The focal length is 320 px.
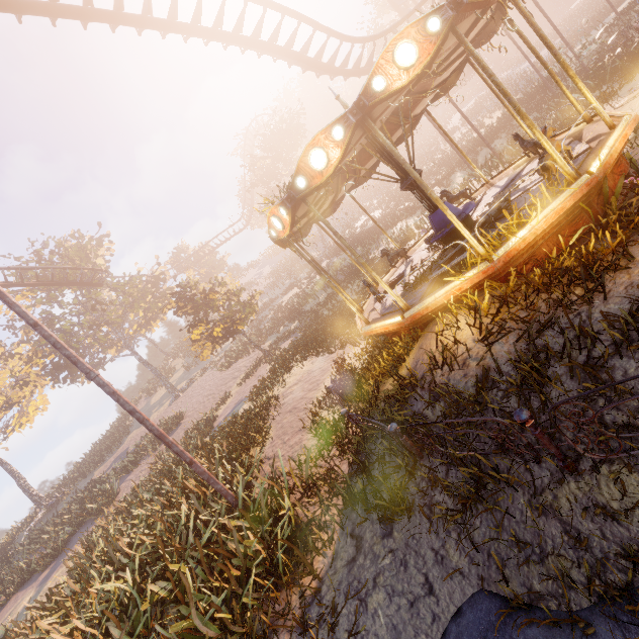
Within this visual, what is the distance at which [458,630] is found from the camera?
3572 mm

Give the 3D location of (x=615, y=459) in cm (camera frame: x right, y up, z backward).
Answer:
(291, -138, -319)

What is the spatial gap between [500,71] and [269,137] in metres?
53.0

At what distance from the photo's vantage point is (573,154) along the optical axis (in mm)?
7115

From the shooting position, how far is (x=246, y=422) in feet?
36.4

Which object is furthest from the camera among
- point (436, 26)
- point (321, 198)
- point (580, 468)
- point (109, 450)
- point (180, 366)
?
point (180, 366)

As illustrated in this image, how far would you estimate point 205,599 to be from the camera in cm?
507

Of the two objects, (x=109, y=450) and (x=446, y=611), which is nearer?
(x=446, y=611)

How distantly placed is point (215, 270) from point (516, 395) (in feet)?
178

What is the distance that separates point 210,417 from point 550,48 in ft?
66.9

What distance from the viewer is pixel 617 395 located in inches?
128

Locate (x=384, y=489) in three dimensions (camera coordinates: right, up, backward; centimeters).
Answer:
(100, -261, -498)

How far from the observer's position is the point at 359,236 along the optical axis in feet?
113

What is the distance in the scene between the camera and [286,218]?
7234 millimetres

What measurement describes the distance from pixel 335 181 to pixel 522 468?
353 inches

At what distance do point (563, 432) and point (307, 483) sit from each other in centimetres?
457

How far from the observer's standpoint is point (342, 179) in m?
10.5

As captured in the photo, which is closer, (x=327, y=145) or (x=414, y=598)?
(x=414, y=598)

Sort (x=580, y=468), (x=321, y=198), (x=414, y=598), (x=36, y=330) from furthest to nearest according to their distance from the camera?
(x=321, y=198) → (x=36, y=330) → (x=414, y=598) → (x=580, y=468)

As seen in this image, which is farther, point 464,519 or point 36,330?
point 36,330

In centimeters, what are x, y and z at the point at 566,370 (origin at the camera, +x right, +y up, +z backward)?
(291, -60, -381)

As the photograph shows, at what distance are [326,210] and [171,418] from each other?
21527 mm

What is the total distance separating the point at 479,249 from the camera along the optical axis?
5.92 meters
